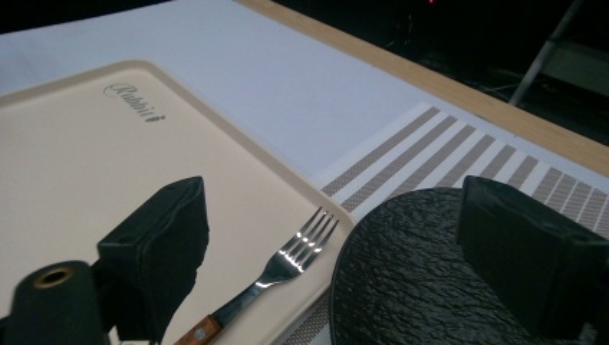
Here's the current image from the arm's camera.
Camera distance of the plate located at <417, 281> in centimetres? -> about 20.9 cm
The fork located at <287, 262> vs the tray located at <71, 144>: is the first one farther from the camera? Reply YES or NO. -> NO
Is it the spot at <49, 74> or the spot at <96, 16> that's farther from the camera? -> the spot at <96, 16>
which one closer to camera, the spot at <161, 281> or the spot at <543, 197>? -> the spot at <161, 281>
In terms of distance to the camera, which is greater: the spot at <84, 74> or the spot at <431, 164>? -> the spot at <84, 74>
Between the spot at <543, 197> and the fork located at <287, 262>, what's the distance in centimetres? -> about 24.2 cm
